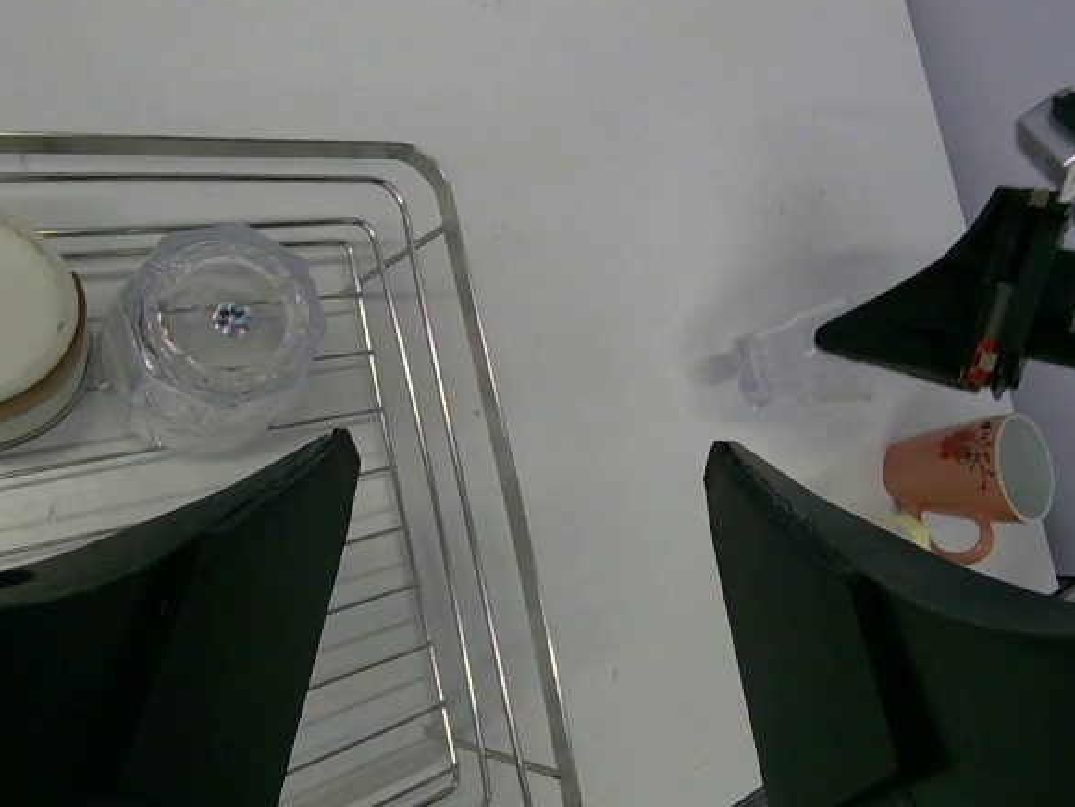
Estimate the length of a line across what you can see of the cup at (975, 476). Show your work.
Real size ≈ 11.5 cm
Edge pixels: (914, 517), (1041, 434)
Apparent size = √((1041 − 914)² + (517 − 434)²) = 152 px
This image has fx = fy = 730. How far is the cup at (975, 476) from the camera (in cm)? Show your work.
Distance from the camera = focal length × real size / apparent size = 730 × 11.5 / 152 = 55.2 cm
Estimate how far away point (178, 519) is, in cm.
9.7
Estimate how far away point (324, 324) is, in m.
0.273
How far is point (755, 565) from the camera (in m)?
0.115
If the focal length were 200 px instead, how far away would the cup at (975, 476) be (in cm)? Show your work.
Distance from the camera = focal length × real size / apparent size = 200 × 11.5 / 152 = 15.1 cm
